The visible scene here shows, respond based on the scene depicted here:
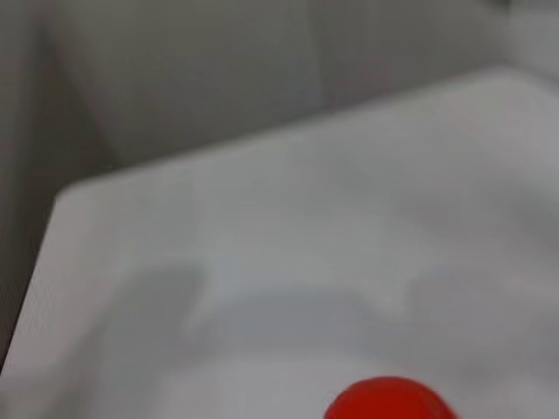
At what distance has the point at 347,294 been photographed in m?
0.387

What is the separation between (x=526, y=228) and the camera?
396mm

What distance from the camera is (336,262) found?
418 mm

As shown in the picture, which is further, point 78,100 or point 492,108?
point 78,100

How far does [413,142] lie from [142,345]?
12.88 inches

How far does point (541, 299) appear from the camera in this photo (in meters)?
0.345

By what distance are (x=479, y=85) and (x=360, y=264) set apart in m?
0.326

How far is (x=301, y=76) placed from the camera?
112.6 centimetres

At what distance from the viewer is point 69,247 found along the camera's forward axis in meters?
0.516

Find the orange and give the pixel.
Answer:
(384, 401)

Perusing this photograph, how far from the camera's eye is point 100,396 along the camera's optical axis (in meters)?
0.359

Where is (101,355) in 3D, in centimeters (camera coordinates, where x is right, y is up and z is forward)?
(-13.4, -10.6, 39.1)

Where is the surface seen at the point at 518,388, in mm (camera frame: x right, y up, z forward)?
(132, -101, 302)

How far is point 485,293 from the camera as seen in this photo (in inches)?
14.18

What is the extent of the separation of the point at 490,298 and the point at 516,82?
1.122 feet

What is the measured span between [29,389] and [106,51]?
850 mm

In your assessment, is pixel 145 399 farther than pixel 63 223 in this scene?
No

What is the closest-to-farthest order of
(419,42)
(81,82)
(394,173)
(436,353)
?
(436,353) < (394,173) < (419,42) < (81,82)
